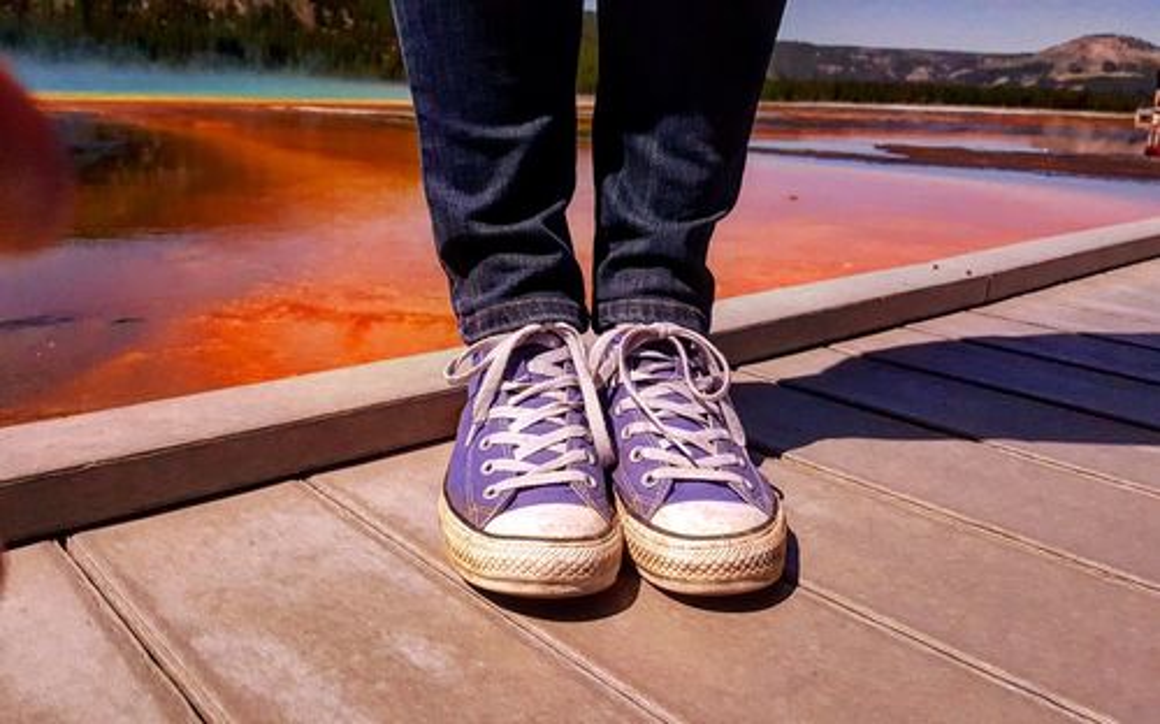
what is distance between the rubber sole at pixel (x=530, y=560) and the jeans hem at pixel (x=520, y=316) Answer: About 19.3 cm, straight-line.
How far is the shoe tongue at pixel (x=532, y=377) located from the purple sneaker at pixel (x=530, y=469)? Answer: I'd say 8.2 cm.
Using depth, how far is the point at (x=629, y=107) from the white rubber toe cap at pixel (x=548, y=523)? Answer: Roughly 30.0 cm in a straight line.
How far does the camera sit from the purple sneaker at pixel (x=530, y=469)? Answer: About 100.5 cm from the camera.
What is the depth value of the rubber sole at pixel (x=530, y=560)? Answer: The rubber sole at pixel (x=530, y=560) sits about 95.0 cm away.
Not the pixel distance, the real one: how far is the point at (x=29, y=200) from the point at (x=796, y=620)? Answer: Straight line: 54.2 cm.
